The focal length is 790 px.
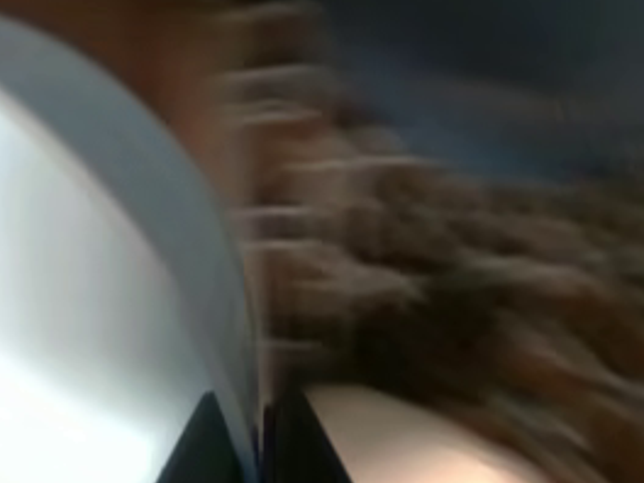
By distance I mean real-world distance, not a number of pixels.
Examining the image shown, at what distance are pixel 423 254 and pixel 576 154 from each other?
3.79 inches

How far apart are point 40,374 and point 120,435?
1.7 centimetres

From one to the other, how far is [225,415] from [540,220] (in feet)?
1.018

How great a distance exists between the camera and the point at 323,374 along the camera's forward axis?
36.9 cm

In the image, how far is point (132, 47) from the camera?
1.241 feet

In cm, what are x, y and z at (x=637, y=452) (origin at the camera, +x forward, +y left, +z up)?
(37.8, -13.9, -9.2)

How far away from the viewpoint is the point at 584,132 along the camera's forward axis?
0.293m

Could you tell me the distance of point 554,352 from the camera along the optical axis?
376 mm

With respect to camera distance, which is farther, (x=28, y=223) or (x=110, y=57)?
(x=110, y=57)

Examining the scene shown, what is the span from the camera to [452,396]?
37.4cm

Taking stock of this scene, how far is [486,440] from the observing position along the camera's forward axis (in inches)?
14.76

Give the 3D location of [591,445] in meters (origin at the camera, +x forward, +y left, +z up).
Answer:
(0.377, -0.118, -0.089)

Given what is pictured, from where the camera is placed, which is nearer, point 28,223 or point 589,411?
point 28,223

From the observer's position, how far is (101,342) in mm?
133

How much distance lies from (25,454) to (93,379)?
0.059 ft

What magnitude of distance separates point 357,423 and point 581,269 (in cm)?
12.7

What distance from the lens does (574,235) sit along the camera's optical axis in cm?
37.6

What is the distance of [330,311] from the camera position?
0.371 meters

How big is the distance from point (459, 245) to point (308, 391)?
0.315ft

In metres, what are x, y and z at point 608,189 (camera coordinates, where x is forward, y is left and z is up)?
(0.377, -0.130, 0.025)
